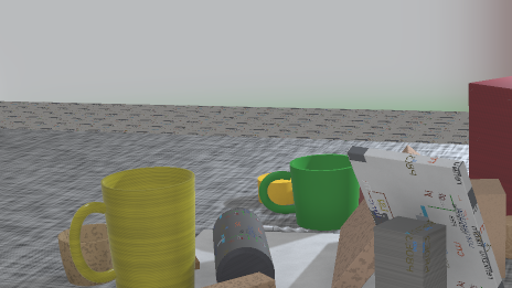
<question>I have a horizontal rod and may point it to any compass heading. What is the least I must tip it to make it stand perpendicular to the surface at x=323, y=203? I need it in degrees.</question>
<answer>Around 5 degrees</answer>
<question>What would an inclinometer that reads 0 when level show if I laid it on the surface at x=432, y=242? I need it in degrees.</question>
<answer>Around 90 degrees</answer>
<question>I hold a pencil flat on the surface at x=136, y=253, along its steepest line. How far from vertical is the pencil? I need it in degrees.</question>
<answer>Around 4 degrees</answer>
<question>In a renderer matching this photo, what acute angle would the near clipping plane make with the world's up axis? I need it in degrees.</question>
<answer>Around 12 degrees</answer>
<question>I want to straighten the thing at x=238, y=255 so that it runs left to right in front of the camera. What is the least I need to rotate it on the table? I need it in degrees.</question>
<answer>Around 86 degrees</answer>
